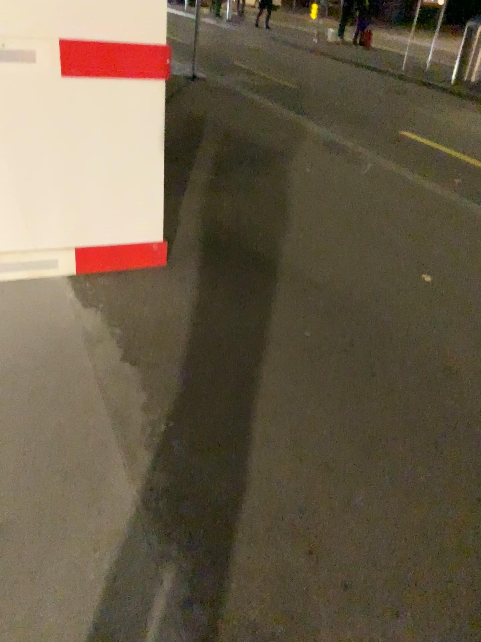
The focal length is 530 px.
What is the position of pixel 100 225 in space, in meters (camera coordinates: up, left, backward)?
(0.46, 0.73, -2.78)

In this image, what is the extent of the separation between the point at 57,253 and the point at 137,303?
542 millimetres

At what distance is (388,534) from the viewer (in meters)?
1.63

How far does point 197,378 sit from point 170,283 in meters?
0.76

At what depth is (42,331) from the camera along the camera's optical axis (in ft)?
7.43

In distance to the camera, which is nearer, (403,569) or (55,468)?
(403,569)

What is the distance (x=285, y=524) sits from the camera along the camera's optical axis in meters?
1.61

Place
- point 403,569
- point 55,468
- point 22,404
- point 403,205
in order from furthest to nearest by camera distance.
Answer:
point 403,205, point 22,404, point 55,468, point 403,569

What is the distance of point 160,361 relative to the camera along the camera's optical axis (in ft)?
7.21

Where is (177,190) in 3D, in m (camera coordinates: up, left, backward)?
(0.99, 0.49, -4.23)

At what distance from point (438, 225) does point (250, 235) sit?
1671mm

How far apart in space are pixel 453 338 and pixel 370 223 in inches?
63.9

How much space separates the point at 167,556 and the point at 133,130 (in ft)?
6.48

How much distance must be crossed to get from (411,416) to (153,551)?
1.16m

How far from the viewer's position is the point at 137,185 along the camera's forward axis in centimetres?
277

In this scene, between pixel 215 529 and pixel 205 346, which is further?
pixel 205 346

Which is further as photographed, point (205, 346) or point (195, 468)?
point (205, 346)

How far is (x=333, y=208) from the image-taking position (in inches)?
167

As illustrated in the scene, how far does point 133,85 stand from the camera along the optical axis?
248 centimetres

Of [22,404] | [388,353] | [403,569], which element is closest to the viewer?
[403,569]

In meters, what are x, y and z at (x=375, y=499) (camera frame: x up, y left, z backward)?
(-0.61, -0.45, -1.74)

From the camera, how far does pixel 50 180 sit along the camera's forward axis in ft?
8.36

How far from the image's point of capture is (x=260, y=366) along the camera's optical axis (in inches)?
89.6
